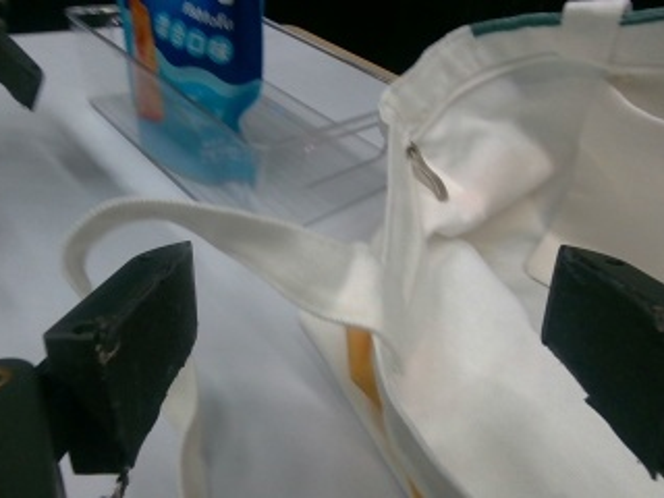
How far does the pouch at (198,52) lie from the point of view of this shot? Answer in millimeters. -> 270mm
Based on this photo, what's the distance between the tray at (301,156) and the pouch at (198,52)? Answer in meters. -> 0.091m
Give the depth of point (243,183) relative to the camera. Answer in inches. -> 10.4in
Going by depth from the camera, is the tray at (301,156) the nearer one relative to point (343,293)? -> no
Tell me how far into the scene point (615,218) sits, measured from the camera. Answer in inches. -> 10.5in
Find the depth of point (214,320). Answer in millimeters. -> 248mm
